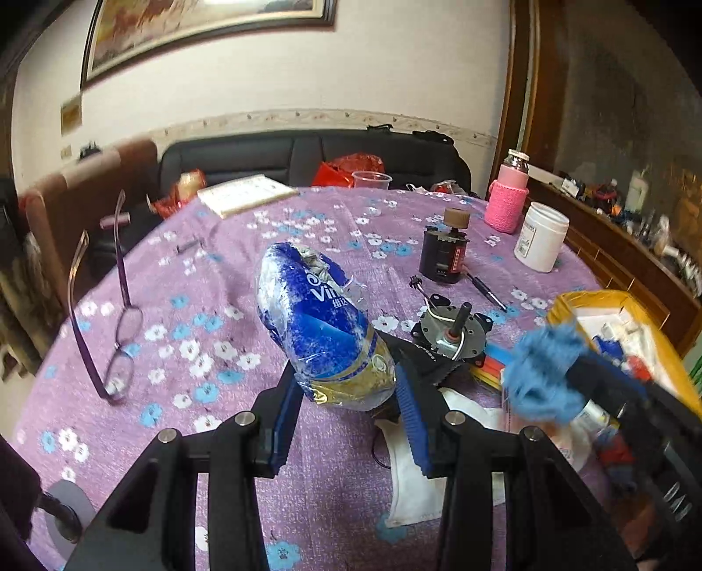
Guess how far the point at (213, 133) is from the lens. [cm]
Around 129 centimeters
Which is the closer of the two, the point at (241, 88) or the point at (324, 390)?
The point at (324, 390)
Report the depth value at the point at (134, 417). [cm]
Around 15 centimeters
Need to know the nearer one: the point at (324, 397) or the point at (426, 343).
The point at (324, 397)
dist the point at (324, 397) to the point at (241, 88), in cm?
Around 178 centimeters
